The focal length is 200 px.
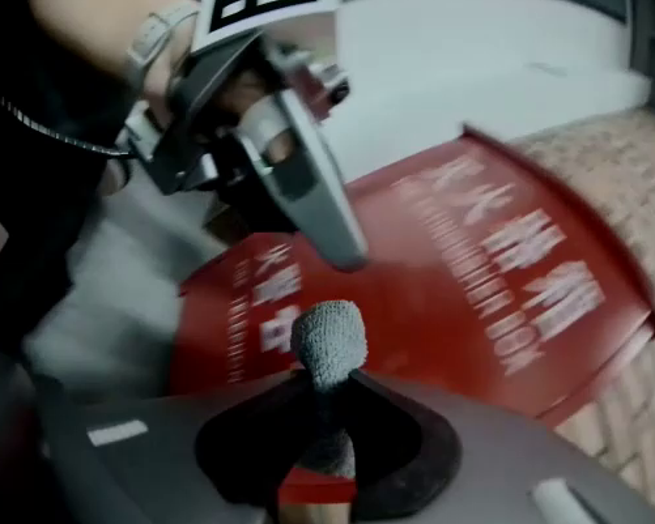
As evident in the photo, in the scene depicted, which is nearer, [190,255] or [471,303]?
[471,303]

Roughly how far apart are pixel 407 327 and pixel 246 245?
0.872ft

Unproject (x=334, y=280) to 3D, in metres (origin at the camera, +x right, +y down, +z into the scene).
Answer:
(0.007, 0.019, 0.200)

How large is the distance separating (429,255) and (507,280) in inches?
2.79

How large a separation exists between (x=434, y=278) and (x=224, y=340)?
0.241 meters

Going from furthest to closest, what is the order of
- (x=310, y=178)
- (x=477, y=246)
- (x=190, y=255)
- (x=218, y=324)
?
(x=190, y=255) > (x=218, y=324) > (x=477, y=246) > (x=310, y=178)

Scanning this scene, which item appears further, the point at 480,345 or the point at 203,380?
the point at 203,380

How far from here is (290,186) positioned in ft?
0.305

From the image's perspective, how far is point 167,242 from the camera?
361mm

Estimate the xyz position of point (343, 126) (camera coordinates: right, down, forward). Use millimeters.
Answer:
(32, -300, 391)

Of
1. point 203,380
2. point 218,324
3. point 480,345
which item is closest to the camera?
point 480,345

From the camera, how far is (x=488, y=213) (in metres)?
0.162

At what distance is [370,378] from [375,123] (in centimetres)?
47.0

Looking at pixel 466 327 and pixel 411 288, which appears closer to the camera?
pixel 466 327

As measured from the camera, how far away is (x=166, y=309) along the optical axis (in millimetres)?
300

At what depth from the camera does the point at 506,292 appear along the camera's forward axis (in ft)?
0.399

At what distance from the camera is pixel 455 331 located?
4.98 inches

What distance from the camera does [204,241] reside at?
0.476 metres

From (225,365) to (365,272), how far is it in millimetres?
188

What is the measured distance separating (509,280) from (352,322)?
136mm

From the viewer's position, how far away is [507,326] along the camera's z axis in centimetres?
10.9

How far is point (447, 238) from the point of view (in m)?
0.169

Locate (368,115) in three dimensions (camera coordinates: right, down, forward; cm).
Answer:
(8.5, -31.9, 37.3)
